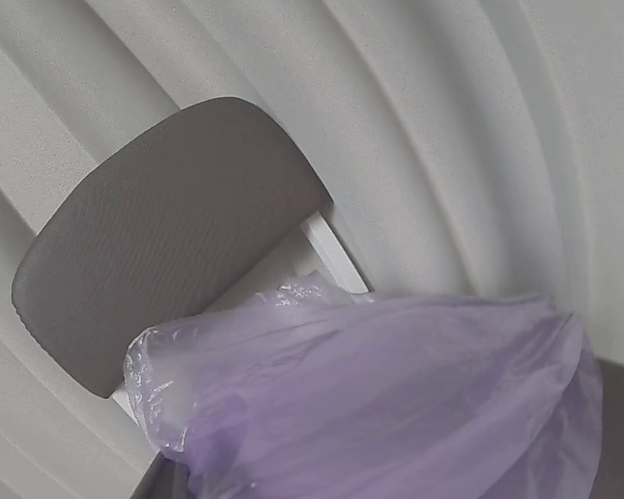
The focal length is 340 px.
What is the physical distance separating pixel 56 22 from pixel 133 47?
0.338 feet

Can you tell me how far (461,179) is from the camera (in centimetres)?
39.2

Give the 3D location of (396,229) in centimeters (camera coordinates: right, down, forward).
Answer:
(9.7, -2.3, 41.0)

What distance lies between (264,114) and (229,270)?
19.7cm

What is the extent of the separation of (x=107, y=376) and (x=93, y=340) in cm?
4.6

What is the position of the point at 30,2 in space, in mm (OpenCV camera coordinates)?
(-305, -315, 264)

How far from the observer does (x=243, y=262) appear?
1.344 feet

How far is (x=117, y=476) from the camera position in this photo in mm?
501

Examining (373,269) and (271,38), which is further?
(373,269)

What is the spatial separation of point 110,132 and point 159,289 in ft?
0.65

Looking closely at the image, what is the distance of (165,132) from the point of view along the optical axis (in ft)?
1.19

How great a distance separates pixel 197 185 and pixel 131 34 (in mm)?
220

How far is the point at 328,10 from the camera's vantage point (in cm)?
33.1

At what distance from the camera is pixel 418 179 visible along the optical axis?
39.2 centimetres

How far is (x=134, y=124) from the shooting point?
1.181 ft

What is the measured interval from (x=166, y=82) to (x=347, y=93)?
0.23 metres

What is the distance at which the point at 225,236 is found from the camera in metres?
0.39

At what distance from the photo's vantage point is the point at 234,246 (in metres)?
0.40

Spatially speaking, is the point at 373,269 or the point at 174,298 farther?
the point at 373,269

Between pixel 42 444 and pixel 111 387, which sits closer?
pixel 111 387

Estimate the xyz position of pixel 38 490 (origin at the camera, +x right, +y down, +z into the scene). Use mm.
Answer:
(-542, 534, 465)
